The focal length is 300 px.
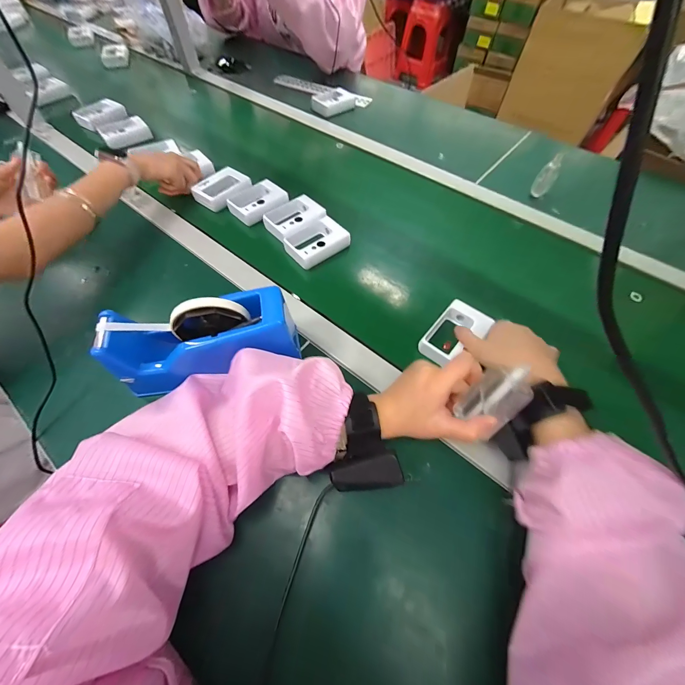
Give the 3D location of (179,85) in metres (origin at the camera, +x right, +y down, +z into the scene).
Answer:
(-0.564, -0.890, 1.031)

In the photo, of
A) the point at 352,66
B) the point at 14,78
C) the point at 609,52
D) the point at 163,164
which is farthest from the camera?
the point at 609,52

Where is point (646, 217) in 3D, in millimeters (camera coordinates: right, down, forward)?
(554, -227, 542)

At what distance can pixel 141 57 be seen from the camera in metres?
1.010

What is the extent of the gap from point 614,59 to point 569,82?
7.48 inches

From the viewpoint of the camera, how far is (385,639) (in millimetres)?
296

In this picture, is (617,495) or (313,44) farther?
(313,44)

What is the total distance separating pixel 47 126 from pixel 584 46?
2.266 m

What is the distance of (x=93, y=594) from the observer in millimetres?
170

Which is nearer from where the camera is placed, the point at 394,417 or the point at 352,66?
the point at 394,417

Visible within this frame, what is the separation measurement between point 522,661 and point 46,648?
301mm

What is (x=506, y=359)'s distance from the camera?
0.303 meters

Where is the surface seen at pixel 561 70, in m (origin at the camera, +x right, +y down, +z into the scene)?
(1.167, -1.448, 1.583)

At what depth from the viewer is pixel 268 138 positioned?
1.135 meters

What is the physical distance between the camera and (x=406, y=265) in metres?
1.171

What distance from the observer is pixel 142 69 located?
1.033 metres

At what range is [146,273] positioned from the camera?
478 millimetres

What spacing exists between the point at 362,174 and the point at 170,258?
87.6cm

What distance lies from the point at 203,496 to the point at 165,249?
423 millimetres

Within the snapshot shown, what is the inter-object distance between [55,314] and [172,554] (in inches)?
14.75

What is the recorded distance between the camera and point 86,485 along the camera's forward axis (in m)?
0.220

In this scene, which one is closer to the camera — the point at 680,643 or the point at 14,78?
the point at 680,643

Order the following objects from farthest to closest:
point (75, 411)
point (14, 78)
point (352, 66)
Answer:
point (352, 66), point (14, 78), point (75, 411)
